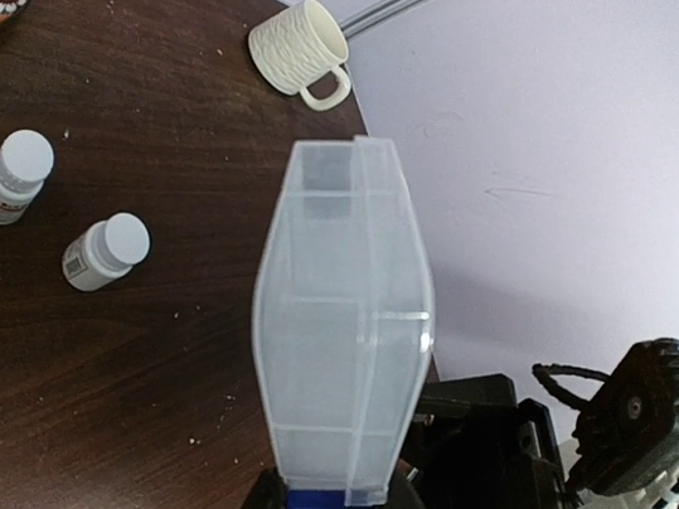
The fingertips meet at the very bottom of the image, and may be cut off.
the 3d offset from hand to the small white bottle located at [22, 164] in hand frame
No need to be exact. Answer: 15 cm left / 7 cm up / 11 cm forward
